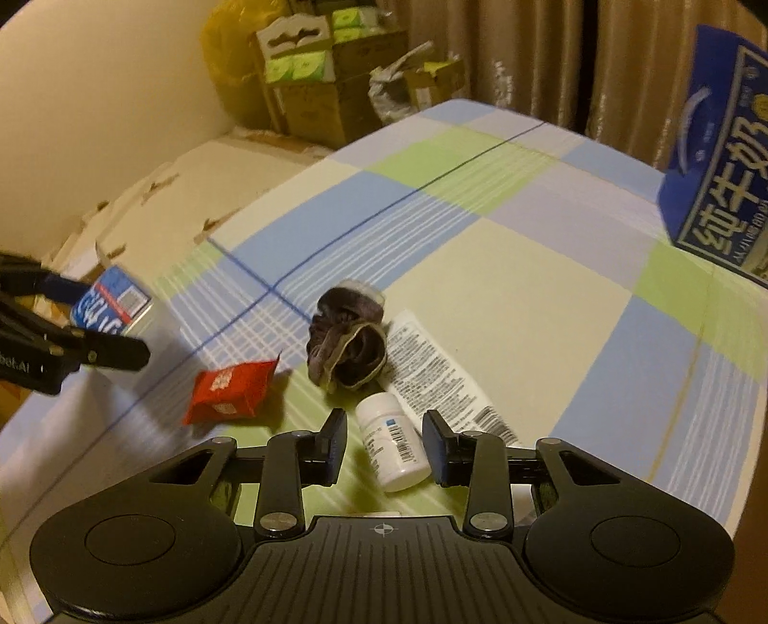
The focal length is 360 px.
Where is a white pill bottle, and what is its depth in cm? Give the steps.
Pixel: (390, 438)
Edges: (373, 394), (410, 487)
Size in pixels = sqrt((410 - 373)^2 + (487 - 394)^2) = 100 px
True size: about 5.0 cm
Depth = focal length * true size / size in pixels = 360 * 5.0 / 100 = 18.0 cm
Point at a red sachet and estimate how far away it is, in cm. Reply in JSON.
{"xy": [230, 393], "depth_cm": 18.3}
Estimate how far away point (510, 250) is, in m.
0.266
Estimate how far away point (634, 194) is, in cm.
31.0
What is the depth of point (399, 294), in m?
0.248
